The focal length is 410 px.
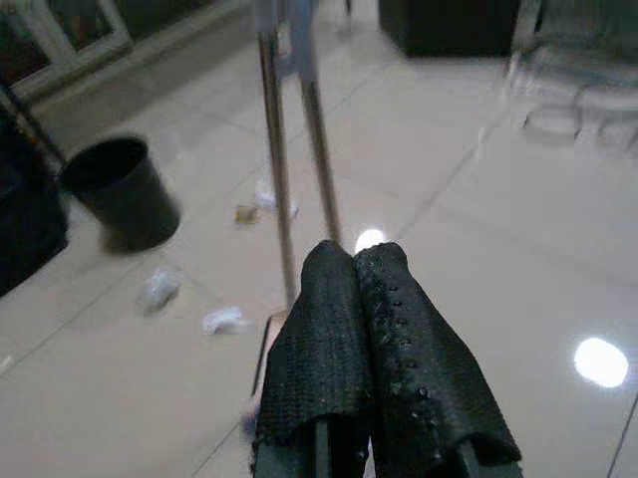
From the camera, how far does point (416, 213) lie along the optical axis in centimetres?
101.6

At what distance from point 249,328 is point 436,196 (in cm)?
56.9

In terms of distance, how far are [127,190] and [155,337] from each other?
1.141 ft

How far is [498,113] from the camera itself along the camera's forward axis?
1.219 meters

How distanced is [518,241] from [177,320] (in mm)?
796

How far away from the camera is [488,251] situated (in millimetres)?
905

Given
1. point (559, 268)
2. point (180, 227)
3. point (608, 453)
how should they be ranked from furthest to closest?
point (180, 227)
point (559, 268)
point (608, 453)

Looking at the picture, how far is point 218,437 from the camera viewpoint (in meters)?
0.750

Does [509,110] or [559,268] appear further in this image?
[509,110]

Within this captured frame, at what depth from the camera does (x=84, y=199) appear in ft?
3.066

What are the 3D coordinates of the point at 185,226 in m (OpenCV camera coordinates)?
(-0.371, -0.031, 1.123)

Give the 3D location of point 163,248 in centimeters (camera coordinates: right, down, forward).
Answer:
(-41.7, 2.9, 108.3)

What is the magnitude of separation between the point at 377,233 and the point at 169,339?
538mm

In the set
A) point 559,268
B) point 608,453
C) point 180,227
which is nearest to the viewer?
point 608,453

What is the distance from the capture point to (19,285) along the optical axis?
109.7 cm

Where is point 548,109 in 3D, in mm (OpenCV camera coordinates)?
(682, -383, 1192)

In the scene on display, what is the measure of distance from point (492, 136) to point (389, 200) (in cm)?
38.1

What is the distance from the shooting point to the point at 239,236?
3.479 ft

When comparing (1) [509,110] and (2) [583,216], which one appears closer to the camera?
(2) [583,216]

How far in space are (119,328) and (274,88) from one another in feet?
2.740

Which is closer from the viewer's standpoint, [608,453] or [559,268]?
[608,453]

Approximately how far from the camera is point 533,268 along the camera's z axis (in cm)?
86.5

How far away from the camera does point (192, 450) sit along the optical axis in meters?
0.744
